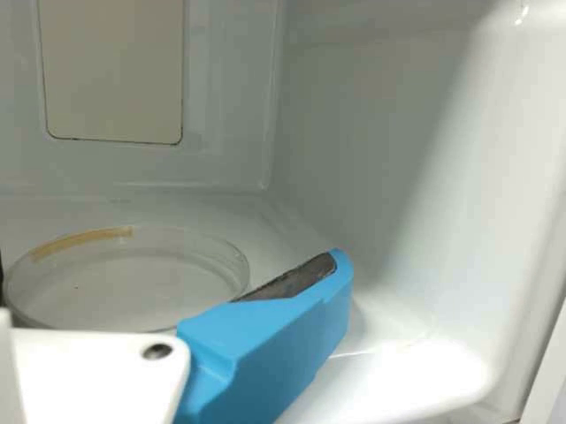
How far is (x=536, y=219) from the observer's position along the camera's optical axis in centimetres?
12.8

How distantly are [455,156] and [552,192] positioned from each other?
0.135 ft

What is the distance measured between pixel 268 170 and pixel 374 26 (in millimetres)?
162

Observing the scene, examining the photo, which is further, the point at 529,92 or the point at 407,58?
the point at 407,58

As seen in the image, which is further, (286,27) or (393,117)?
(286,27)

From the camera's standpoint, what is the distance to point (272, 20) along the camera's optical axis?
12.30 inches

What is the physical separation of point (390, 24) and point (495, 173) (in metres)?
0.10

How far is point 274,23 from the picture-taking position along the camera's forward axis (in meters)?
0.31

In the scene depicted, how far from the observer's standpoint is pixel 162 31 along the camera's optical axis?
0.30 meters

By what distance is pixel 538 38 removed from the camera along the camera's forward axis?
0.13 meters

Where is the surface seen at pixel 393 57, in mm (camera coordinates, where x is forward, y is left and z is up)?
(197, -55, 76)

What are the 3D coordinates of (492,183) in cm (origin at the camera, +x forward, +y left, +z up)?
(14.4, -7.5, 1.0)

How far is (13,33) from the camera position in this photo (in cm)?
27.5

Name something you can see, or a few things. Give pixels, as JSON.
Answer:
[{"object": "clear petri dish", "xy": [133, 286]}]

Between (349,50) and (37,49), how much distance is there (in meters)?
0.22

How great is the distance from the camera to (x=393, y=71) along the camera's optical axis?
0.20 m

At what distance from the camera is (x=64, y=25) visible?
0.28 metres

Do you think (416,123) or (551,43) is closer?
(551,43)
